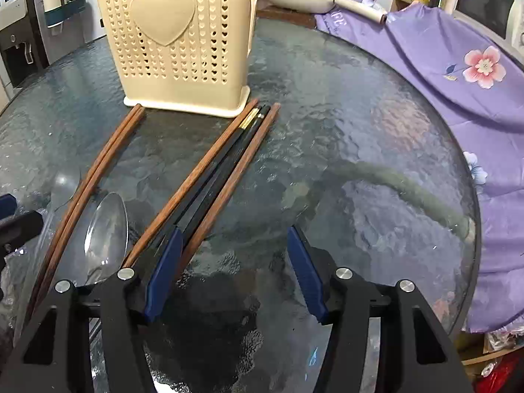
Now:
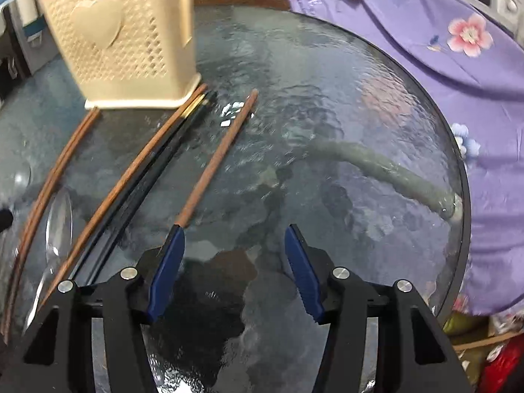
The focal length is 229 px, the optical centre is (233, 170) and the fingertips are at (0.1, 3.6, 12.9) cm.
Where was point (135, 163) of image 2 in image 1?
[196, 171]
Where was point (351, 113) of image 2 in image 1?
[371, 135]
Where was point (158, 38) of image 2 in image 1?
[228, 43]
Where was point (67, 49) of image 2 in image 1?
[116, 40]
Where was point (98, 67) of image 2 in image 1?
[150, 64]
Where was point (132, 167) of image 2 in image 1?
[193, 175]
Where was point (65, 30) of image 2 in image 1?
[119, 18]
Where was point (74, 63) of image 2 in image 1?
[119, 56]
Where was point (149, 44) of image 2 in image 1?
[216, 48]
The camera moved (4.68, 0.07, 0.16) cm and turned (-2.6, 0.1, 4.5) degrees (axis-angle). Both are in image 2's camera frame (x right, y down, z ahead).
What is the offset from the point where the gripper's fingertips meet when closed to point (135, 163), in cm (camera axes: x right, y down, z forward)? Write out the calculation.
Match in image 1: (196, 171)
Lens distortion: too large to triangulate
Depth by eye ≈ 16.1 cm
Right of the camera ≈ -7.4 cm
Down from the camera ≈ -0.5 cm
Offset = (right, down, depth) − fingertips = (-7.4, -0.5, 16.1) − (0.1, 3.6, 12.9) = (-7.5, -4.1, 3.2) cm
If I closed now, would that point be between the fingertips? no
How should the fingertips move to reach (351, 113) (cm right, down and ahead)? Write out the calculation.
Match in image 1: (371, 135)
Lens distortion: too large to triangulate
Depth by eye ≈ 20.4 cm
Right of the camera ≈ 11.9 cm
Down from the camera ≈ -5.7 cm
Offset = (right, down, depth) − fingertips = (11.9, -5.7, 20.4) − (0.1, 3.6, 12.9) = (11.8, -9.3, 7.5) cm
If I closed now, would that point be between the fingertips? no
